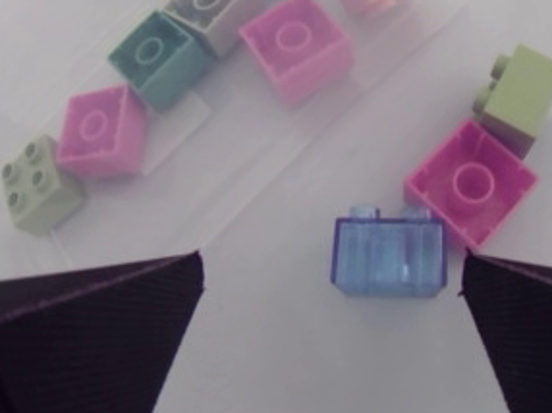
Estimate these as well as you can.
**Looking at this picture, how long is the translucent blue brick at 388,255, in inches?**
It's about 1.2 inches long.

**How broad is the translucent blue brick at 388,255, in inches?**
Around 0.9 inches across.

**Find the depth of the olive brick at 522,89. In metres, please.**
Around 0.129 metres.

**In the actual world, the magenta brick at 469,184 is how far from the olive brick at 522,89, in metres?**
Best guess: 0.035 metres.

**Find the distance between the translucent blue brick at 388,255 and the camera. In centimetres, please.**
Roughly 11.7 centimetres.

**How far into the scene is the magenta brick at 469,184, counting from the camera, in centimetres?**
It's roughly 13.3 centimetres from the lens.

